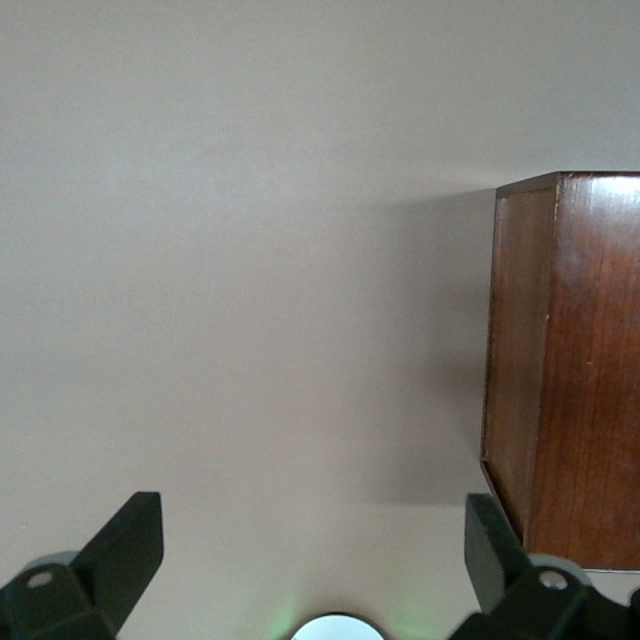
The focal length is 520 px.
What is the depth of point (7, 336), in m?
0.670
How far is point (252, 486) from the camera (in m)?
0.691
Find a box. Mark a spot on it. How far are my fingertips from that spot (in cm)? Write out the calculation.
Where the fingertips would meet: pixel (313, 521), depth: about 16.4 cm
Box: pixel (635, 374), depth: about 42.0 cm
Ahead = object depth - fingertip depth = 42.0 - 16.4 = 25.6 cm
Right of the fingertips: about 24.7 cm
Down from the fingertips: about -2.3 cm
Total distance = sqrt(ahead^2 + right^2 + down^2) = sqrt(25.6^2 + 24.7^2 + (-2.3)^2) = 35.6 cm
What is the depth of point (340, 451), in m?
0.674
